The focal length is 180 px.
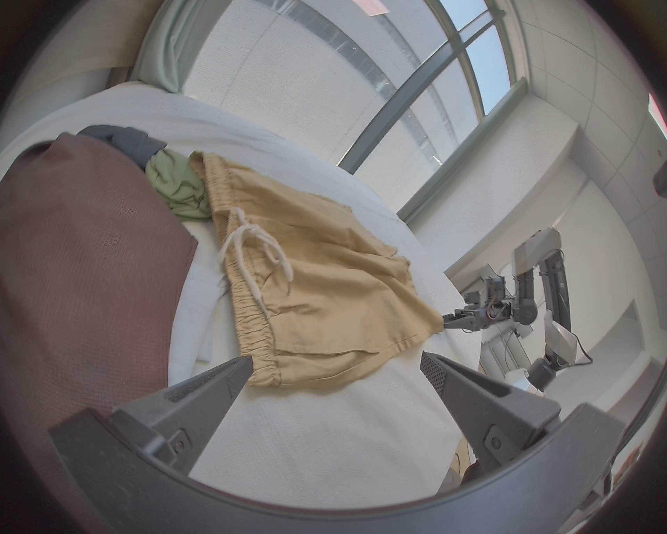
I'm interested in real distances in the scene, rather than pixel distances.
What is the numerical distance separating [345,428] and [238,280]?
0.578 feet

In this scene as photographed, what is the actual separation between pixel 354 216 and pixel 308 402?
1.756 feet

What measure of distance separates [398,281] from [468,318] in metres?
0.20

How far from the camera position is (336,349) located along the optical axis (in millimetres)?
181

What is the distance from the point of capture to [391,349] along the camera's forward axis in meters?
0.24

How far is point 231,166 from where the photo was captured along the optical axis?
20.4cm

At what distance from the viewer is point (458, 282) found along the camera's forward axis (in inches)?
86.88

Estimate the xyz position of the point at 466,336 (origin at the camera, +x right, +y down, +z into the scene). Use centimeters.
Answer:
(49.5, 25.7, 54.9)

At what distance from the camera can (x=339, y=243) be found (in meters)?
0.31

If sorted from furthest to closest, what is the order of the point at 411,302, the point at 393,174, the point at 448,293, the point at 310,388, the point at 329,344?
1. the point at 393,174
2. the point at 448,293
3. the point at 411,302
4. the point at 329,344
5. the point at 310,388

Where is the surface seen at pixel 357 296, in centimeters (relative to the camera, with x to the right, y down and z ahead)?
(3.8, 4.7, 28.5)

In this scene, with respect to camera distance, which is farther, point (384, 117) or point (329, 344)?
point (384, 117)

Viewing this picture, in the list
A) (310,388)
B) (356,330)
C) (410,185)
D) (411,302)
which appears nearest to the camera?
(310,388)

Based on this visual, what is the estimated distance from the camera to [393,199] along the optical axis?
192.7 centimetres

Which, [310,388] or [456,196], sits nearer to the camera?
[310,388]

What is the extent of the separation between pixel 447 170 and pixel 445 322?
194.3 centimetres

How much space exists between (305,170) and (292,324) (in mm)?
612

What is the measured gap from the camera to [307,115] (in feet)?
3.28

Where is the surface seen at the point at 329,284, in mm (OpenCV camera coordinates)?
(-5, 24, 251)

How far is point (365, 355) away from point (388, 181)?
1.85 m

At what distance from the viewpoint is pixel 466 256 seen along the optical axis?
175.7 centimetres

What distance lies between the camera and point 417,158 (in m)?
1.56

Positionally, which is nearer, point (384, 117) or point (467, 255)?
point (384, 117)
